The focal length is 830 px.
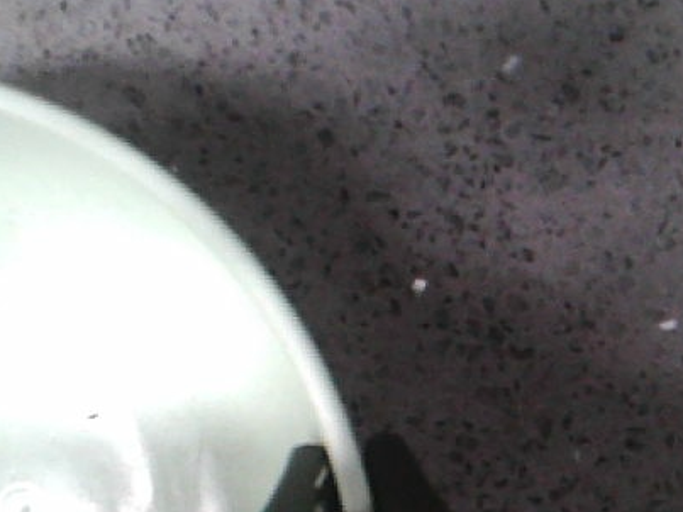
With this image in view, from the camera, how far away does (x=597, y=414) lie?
5.98 inches

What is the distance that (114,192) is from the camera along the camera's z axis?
0.13 meters

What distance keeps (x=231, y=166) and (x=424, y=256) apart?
0.131 ft

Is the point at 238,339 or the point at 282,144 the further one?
the point at 282,144

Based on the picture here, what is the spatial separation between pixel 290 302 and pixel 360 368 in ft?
0.06

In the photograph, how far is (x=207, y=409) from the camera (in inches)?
5.55

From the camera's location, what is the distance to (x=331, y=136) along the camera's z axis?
0.16m

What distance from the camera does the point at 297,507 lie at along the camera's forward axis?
92 mm

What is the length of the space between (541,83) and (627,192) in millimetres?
26

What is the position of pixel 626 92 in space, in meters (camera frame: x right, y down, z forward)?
(0.053, -0.030, 0.156)

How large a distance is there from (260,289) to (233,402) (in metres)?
0.03

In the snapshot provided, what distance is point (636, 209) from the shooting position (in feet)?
0.51

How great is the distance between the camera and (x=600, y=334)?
15.3 cm

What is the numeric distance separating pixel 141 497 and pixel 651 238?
103mm

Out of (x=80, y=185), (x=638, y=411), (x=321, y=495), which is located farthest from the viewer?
(x=638, y=411)

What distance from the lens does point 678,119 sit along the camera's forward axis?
0.510 feet

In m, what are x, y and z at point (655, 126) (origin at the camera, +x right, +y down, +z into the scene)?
(0.058, -0.024, 0.155)

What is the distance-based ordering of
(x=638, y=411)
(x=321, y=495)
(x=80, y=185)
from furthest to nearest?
(x=638, y=411) > (x=80, y=185) > (x=321, y=495)

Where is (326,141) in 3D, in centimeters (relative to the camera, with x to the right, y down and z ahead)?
(-0.3, -2.1, 15.7)

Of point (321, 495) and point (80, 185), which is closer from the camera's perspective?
point (321, 495)

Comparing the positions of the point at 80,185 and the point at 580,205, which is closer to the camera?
the point at 80,185

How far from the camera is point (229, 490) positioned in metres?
0.14

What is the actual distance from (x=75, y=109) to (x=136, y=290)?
0.140 ft
